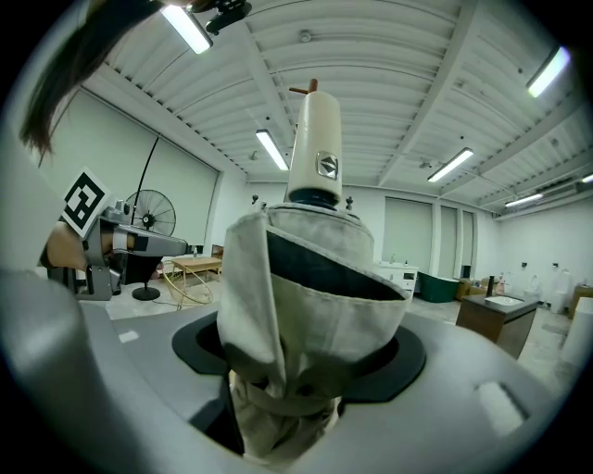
The distance between the camera and pixel (x=174, y=185) comes out to 2.1 metres.
The distance between the camera and pixel (x=280, y=196) comes out to 3.7 metres.
In camera coordinates, pixel (x=391, y=192) has a depth of 3.1 metres.
The z-distance from the camera to pixel (x=406, y=218) is 3.0 metres.
From the viewpoint of this photo, pixel (x=193, y=212) is 2.7 metres away.
